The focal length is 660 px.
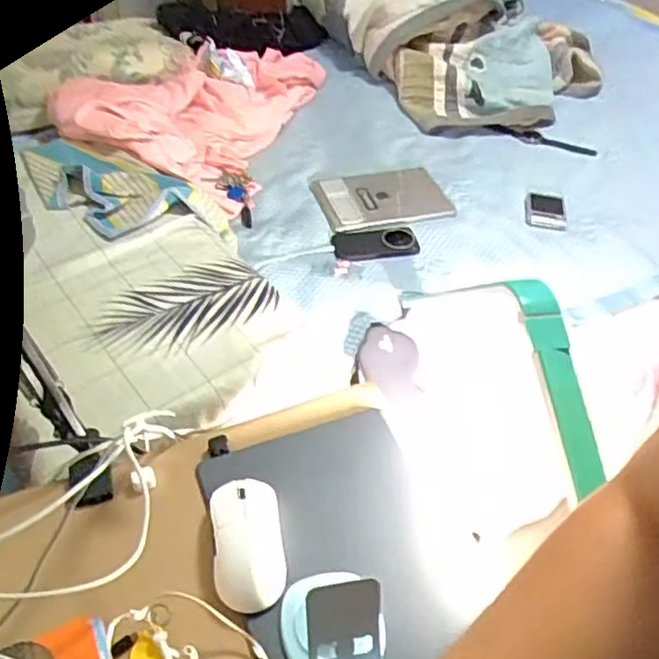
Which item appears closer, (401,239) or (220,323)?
(220,323)

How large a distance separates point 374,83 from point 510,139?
407 mm

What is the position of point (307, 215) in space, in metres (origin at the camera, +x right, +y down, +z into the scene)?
(-0.041, -0.216, 1.260)

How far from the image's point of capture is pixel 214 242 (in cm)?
103.4

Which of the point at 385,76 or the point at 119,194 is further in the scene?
the point at 385,76

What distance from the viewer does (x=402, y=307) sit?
1.05 meters

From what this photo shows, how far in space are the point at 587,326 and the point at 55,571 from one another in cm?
87.9

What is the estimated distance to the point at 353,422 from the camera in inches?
28.55

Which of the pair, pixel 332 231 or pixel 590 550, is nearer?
pixel 590 550

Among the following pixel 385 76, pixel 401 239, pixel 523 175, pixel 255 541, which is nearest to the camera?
pixel 255 541

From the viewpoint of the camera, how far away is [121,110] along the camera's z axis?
124.3cm

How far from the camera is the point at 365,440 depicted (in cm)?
73.0

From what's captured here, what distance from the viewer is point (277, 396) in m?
0.84

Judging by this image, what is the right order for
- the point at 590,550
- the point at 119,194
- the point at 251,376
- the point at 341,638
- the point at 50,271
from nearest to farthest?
the point at 590,550
the point at 341,638
the point at 251,376
the point at 50,271
the point at 119,194

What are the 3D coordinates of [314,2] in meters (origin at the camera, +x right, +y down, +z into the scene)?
(-0.044, -0.939, 1.908)

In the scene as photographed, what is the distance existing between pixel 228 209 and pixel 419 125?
0.56 metres

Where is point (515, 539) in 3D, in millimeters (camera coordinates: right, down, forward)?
(208, 236, 745)

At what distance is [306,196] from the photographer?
1.30m

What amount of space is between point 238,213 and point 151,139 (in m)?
0.20

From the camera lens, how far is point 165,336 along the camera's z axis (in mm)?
868

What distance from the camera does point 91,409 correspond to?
0.77 metres

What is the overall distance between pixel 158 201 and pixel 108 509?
1.902 feet

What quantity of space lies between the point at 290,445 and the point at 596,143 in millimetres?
1139
